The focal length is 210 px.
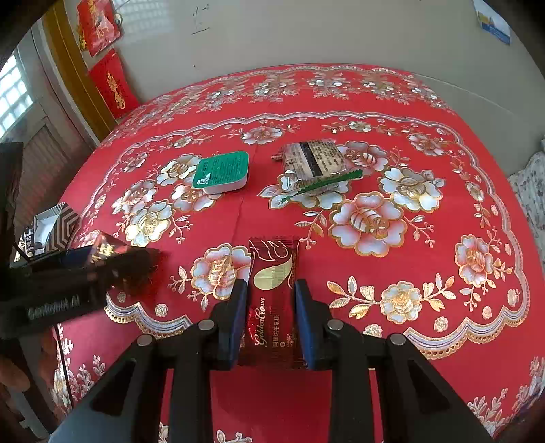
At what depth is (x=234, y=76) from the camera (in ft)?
1.372

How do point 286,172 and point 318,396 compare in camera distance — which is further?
point 286,172

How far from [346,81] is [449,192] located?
0.953 feet

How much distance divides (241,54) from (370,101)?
37.6 cm

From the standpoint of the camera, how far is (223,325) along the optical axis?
0.075m

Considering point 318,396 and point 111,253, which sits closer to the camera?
point 318,396

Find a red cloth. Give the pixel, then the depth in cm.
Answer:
(341,92), 27.3 cm

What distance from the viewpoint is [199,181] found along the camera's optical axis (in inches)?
7.06

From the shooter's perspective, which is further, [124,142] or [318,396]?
[124,142]

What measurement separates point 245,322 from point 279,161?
15.5 cm

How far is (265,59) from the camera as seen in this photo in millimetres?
409

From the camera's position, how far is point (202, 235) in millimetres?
167

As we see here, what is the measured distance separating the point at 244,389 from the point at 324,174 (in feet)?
0.516

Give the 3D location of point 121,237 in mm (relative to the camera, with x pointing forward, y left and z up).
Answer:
(186, 161, -8)

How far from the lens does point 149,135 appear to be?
0.314 metres

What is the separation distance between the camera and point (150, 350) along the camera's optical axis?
55 mm

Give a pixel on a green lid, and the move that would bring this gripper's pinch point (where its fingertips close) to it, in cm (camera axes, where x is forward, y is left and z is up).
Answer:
(223, 169), offset (5.1, 4.3, 9.1)

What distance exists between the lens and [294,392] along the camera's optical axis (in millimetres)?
96

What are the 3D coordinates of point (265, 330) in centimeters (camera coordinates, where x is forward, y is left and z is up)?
(9.3, 0.2, -4.8)
